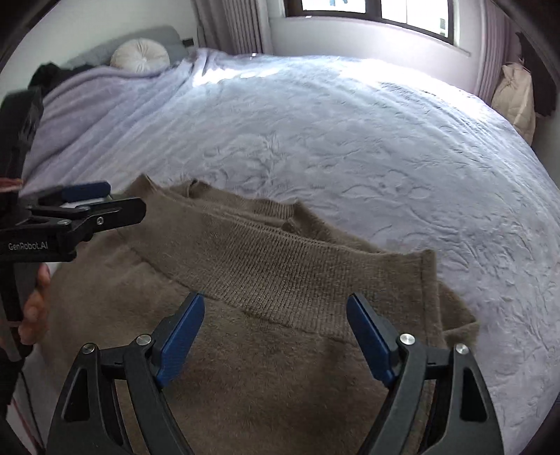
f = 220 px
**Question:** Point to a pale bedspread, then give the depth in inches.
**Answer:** (385, 147), 9.6 inches

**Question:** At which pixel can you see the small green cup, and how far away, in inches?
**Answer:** not in view

